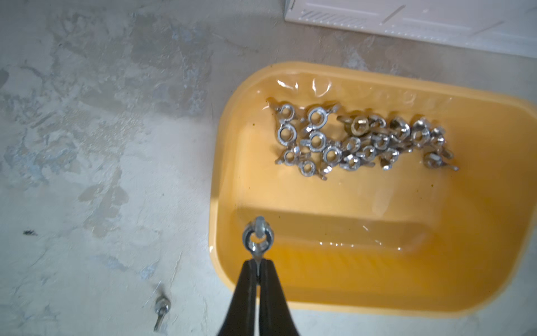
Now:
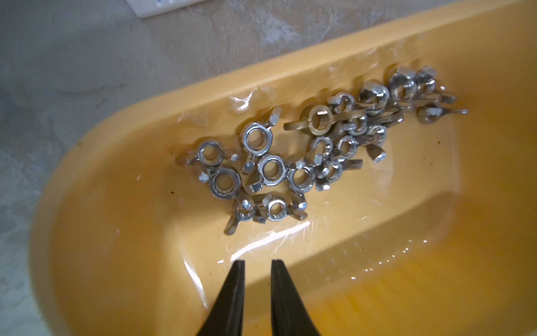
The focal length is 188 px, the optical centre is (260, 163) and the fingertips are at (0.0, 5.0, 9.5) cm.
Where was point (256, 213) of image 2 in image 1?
[296, 163]
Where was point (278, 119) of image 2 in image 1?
[334, 112]
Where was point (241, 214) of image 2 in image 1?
[286, 159]
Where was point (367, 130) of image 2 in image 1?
[386, 148]
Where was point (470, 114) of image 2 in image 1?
[459, 172]
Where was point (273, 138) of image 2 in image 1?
[326, 123]
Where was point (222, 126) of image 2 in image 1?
[301, 100]
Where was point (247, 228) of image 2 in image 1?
[285, 171]
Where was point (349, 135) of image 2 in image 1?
[373, 146]
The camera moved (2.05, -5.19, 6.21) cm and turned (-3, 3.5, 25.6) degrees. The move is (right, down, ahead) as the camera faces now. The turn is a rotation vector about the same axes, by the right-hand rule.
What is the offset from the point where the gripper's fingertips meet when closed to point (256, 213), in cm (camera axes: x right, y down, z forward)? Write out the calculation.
Same point in image 1: (296, 163)
Lens distortion: small
Corrected for the turn = (296, 163) rotated by (3, -3.5, -25.6) degrees = (279, 141)
Disparity in y = 141 - 213 = -72 px
Pixels from centre = 141 - 163 = -22 px
Depth = (focal length × move down - pixels from centre × move ahead) / disparity = (188 × (-5.19) - (-22) × 6.21) / (-72) = (-975.72 - (-136.62)) / (-72) = -839.1 / (-72) = 11.7 cm
Right of the camera ≈ -0.3 cm
Down from the camera ≈ 2.9 cm
From the fingertips = (right, down, depth) - fingertips = (-0.3, 2.9, 11.7) - (0.0, 5.0, 9.5) = (-0.3, -2.1, 2.2) cm
Would the fingertips close on that exact spot? no
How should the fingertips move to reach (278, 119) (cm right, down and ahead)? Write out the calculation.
Same point in image 1: (334, 112)
Lens distortion: small
Corrected for the turn = (334, 112) rotated by (3, -3.5, -25.6) degrees = (291, 78)
Disparity in y = 78 - 119 = -41 px
Pixels from centre = 78 - 163 = -85 px
Depth = (focal length × move down - pixels from centre × move ahead) / disparity = (188 × (-5.19) - (-85) × 6.21) / (-41) = (-975.72 - (-527.85)) / (-41) = -447.87 / (-41) = 10.9 cm
Right of the camera ≈ 1.1 cm
Down from the camera ≈ -2.4 cm
From the fingertips = (right, down, depth) - fingertips = (1.1, -2.4, 10.9) - (0.0, 5.0, 9.5) = (1.1, -7.4, 1.4) cm
Would the fingertips close on that exact spot? no
